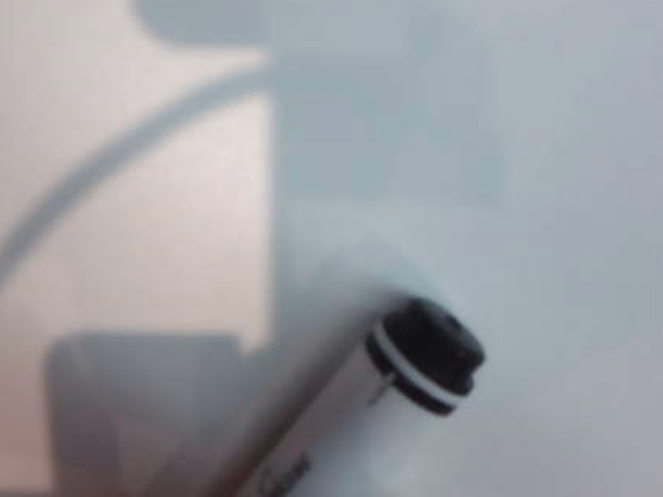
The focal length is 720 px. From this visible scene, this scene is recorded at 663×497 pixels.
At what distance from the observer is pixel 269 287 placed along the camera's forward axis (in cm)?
11.0

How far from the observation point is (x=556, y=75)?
10.0 centimetres

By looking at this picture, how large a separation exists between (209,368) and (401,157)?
4.4cm

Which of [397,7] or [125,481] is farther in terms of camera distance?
[125,481]

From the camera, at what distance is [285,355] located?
0.11 m

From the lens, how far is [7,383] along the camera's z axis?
0.379ft

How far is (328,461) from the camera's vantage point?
9.8cm

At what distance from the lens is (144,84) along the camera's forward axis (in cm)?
10.2

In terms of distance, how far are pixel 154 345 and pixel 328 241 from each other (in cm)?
3.2

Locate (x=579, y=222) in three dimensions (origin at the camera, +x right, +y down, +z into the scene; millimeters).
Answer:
(36, -4, 105)

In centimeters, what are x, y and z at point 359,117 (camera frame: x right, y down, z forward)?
(0.4, -1.9, 10.2)

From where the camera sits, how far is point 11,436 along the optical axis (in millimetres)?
118

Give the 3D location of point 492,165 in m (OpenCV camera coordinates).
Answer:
(0.023, -0.012, 0.103)

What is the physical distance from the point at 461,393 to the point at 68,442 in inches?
2.57

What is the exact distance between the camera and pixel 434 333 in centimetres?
9.6

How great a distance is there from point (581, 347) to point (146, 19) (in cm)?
8.0

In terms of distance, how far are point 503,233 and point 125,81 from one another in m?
0.06

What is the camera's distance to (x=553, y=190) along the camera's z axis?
0.10 m
